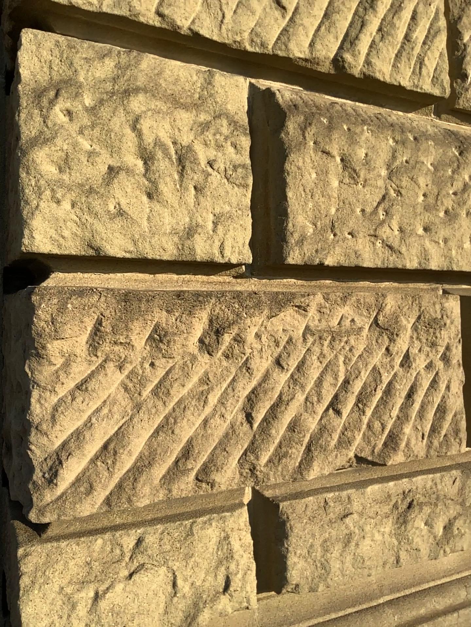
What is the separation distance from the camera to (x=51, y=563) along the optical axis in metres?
1.00

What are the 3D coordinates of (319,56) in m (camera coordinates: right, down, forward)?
(0.21, -0.63, 1.31)

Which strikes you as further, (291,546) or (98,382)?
(291,546)

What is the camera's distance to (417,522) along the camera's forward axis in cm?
137

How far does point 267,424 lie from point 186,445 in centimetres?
20

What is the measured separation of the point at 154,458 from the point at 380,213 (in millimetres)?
826

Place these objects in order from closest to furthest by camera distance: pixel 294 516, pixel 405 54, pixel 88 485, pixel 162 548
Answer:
pixel 88 485
pixel 162 548
pixel 294 516
pixel 405 54

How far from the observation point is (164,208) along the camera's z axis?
3.61ft

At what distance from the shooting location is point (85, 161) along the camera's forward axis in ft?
3.37

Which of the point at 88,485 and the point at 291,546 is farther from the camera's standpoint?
the point at 291,546

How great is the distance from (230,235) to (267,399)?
1.26 ft

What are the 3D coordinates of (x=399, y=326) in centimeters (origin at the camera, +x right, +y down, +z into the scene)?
(43, 5, 136)

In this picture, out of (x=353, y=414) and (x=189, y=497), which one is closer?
(x=189, y=497)

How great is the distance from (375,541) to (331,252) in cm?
74

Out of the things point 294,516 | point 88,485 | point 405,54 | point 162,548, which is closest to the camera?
point 88,485

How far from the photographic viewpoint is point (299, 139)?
48.7 inches

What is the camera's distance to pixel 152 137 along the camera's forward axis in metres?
1.09

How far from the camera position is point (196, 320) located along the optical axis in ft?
3.63

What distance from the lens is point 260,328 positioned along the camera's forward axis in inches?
46.6

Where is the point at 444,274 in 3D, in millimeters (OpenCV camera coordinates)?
(578, -89, 1435)

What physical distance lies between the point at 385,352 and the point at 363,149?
1.72 ft

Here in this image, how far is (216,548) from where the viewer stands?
1125 mm

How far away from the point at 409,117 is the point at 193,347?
2.95ft
